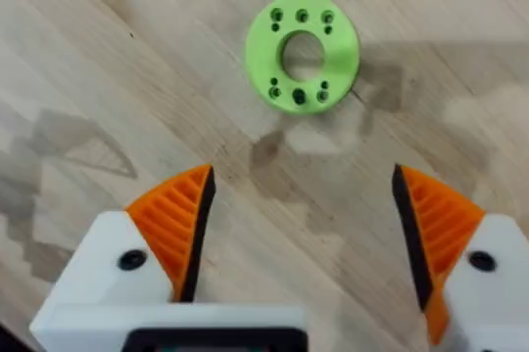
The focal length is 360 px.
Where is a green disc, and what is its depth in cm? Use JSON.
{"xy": [289, 18], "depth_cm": 27.0}
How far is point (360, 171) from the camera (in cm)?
31.3
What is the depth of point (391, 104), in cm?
29.6
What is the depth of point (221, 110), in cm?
31.3
